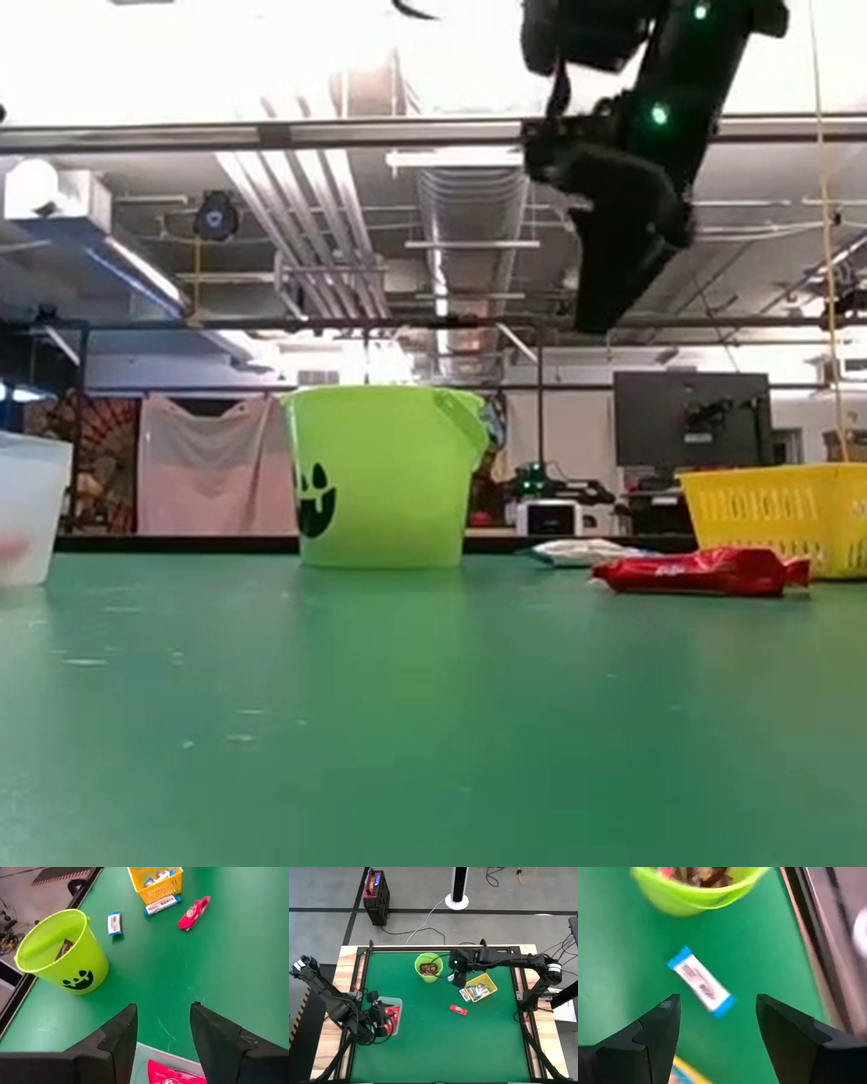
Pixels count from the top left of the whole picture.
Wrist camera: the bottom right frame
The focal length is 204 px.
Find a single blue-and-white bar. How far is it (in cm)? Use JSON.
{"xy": [700, 981], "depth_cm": 25.3}
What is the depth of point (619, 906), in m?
0.248
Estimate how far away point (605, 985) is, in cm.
23.8
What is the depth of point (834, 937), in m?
0.310
